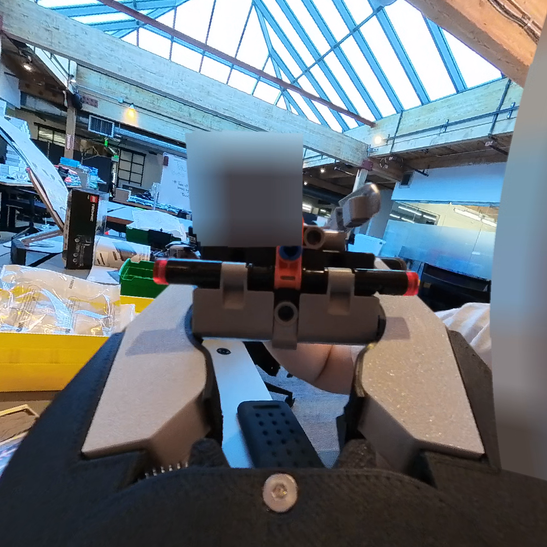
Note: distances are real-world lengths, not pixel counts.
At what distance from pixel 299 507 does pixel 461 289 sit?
73.72 inches

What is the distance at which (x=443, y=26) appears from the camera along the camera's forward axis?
252.3 cm

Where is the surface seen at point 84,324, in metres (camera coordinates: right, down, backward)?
(-0.344, 0.097, -0.560)

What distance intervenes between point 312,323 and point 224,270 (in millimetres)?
31

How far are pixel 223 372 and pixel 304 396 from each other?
1.37 meters

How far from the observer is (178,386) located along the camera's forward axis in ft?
0.24

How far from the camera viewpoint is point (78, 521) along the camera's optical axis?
5.0 centimetres

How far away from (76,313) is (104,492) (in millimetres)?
615

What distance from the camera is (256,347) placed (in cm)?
126.0

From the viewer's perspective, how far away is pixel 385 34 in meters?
4.93

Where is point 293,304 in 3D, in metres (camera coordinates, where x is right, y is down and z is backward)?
(0.007, 0.010, -0.089)

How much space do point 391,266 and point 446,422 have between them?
0.06 metres

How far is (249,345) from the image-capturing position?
1.26 metres

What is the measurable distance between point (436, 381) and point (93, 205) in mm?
1177

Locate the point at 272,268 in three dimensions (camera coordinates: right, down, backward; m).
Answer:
(0.000, -0.001, -0.091)

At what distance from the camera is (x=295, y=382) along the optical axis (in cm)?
197.1

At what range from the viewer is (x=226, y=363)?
0.68 meters

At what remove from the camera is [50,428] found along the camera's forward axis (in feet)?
0.21
